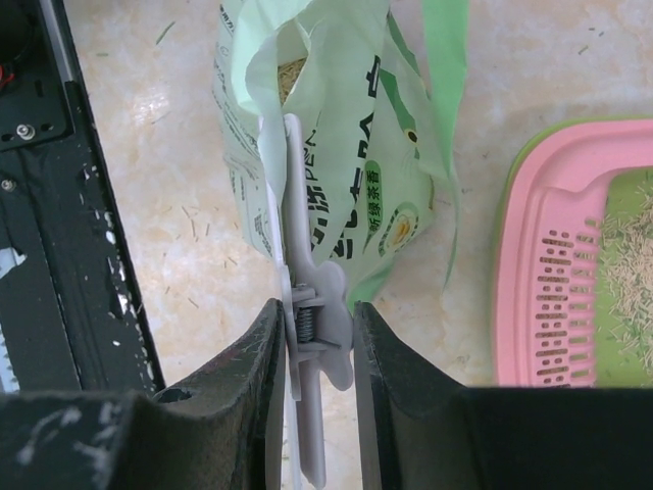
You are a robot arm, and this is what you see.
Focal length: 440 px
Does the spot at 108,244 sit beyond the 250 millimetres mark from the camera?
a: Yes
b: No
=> a
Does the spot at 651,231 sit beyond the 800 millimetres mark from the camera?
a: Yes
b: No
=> b
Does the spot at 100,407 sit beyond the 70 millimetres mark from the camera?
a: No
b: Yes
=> a
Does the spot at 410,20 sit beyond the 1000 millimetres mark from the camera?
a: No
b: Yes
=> a
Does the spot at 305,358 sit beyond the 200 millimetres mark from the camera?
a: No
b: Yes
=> a
